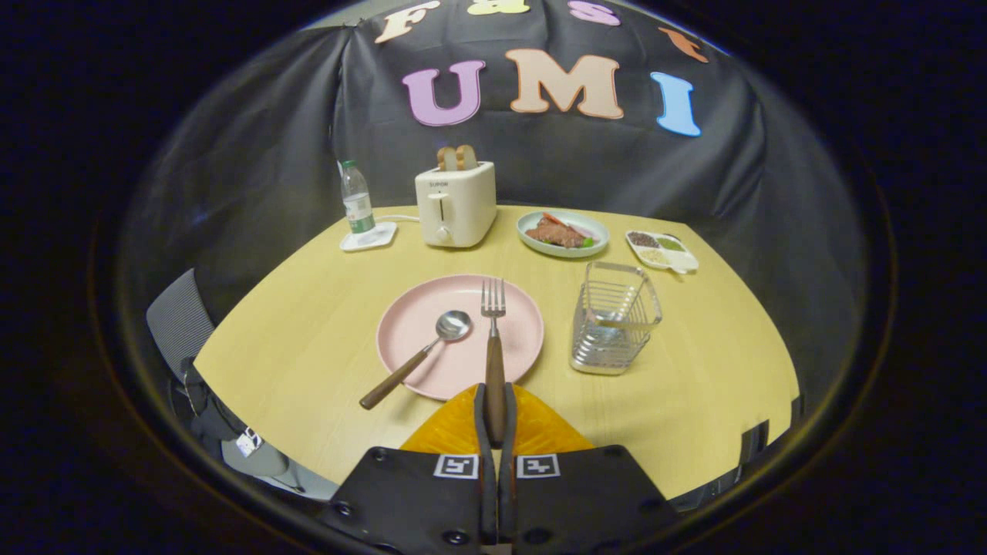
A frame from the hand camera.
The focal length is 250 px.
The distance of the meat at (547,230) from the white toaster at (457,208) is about 187 millimeters.
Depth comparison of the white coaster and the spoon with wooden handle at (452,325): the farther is the white coaster.
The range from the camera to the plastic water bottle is 456 millimeters.
